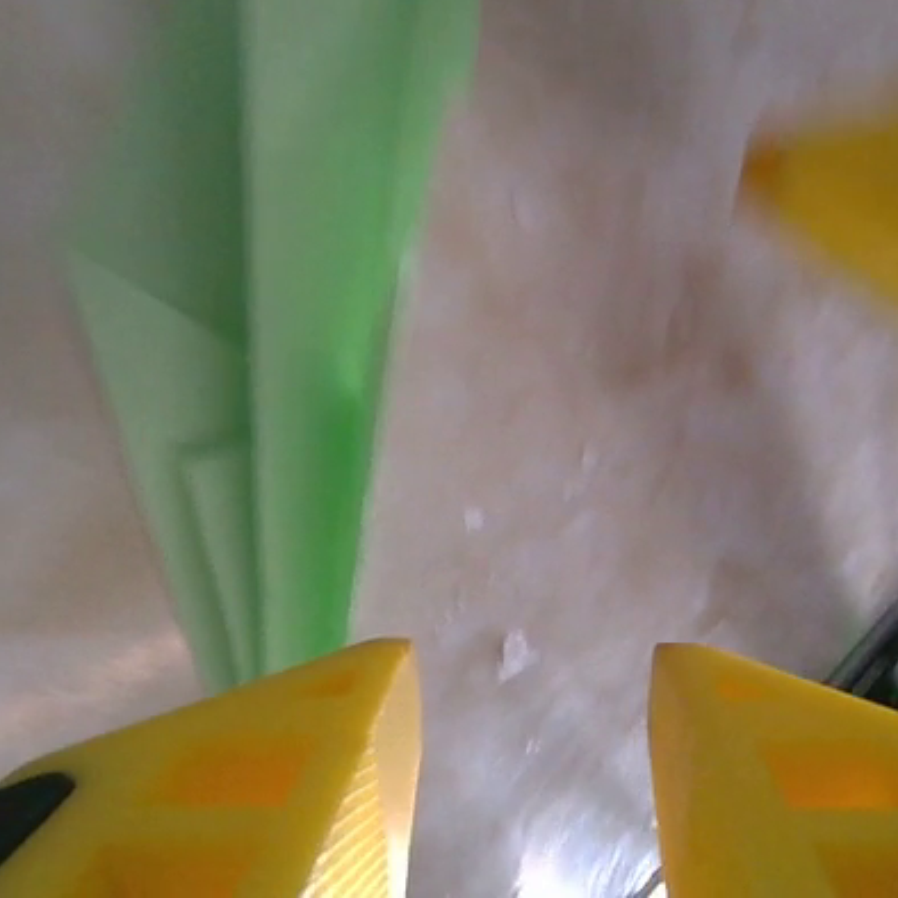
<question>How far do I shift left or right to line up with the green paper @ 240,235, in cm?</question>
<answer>Roughly 5.6 centimetres left for the green paper @ 240,235.</answer>
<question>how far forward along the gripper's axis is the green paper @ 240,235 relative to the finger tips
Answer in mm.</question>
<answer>Close to 95 millimetres.</answer>
